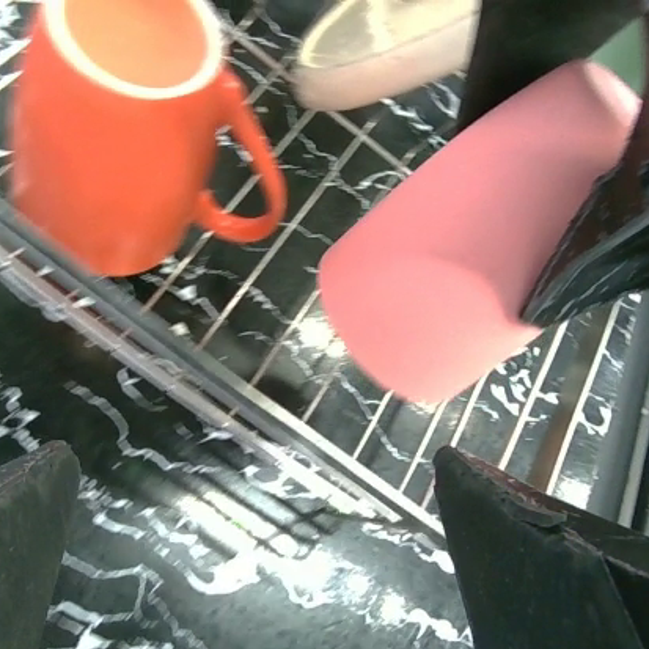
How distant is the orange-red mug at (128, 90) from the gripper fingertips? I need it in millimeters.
124
